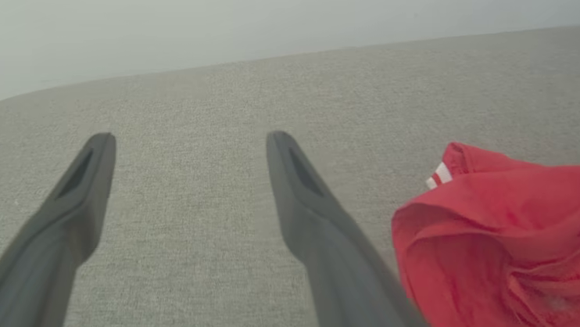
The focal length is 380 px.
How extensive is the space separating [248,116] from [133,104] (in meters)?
0.142

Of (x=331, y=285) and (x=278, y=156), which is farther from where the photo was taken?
(x=278, y=156)

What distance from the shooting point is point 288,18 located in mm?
645

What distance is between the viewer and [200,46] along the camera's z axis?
65.3 centimetres

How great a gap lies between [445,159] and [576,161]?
105mm

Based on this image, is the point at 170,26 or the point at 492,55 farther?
the point at 170,26

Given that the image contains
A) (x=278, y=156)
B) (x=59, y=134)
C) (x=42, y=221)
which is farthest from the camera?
(x=59, y=134)

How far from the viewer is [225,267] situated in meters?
0.234

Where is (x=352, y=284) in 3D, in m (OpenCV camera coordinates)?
(0.010, 0.020, 0.070)

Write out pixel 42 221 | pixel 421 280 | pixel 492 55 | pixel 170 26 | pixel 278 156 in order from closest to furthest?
pixel 42 221
pixel 278 156
pixel 421 280
pixel 492 55
pixel 170 26

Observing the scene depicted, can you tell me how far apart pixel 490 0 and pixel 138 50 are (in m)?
0.605

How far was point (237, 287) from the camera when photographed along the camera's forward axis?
22.6 cm

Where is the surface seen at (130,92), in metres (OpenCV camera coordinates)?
(-0.188, -0.083, 0.424)

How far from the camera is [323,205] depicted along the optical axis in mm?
83

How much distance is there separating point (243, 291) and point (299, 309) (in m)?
0.032

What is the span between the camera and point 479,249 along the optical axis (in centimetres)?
20.8

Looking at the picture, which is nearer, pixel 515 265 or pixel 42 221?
pixel 42 221

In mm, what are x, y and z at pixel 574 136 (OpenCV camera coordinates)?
(201, -21, 314)

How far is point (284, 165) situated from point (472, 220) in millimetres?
138

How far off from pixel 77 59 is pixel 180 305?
1.977 ft

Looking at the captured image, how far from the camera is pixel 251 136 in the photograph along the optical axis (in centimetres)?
32.9

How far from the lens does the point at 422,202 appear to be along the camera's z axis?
0.706 feet

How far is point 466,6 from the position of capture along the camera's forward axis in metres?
0.676
